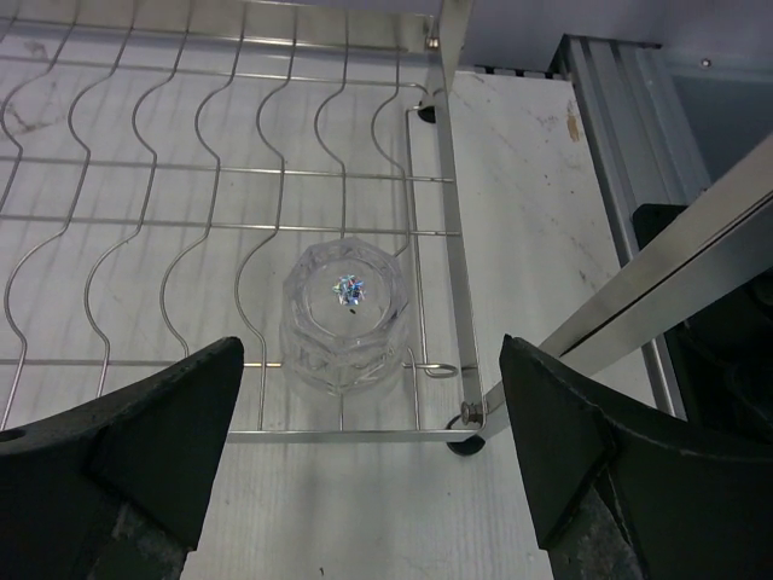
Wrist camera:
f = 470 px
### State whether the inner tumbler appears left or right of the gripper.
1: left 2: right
1

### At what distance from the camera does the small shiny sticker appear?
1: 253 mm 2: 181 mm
2

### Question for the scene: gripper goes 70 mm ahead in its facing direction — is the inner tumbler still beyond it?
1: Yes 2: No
2

